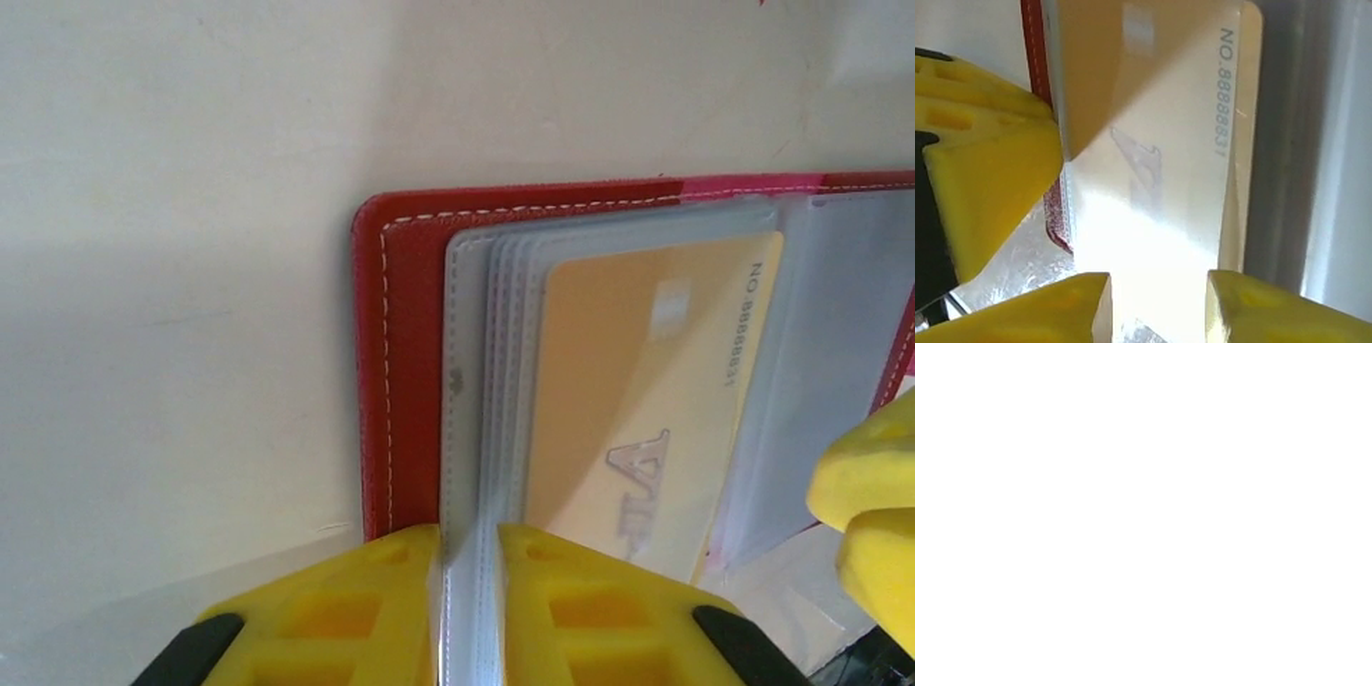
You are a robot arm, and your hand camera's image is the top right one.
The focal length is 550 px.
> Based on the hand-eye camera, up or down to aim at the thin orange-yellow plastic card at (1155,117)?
Up, in its own frame.
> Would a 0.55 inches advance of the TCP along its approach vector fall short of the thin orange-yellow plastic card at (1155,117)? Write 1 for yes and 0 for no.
1
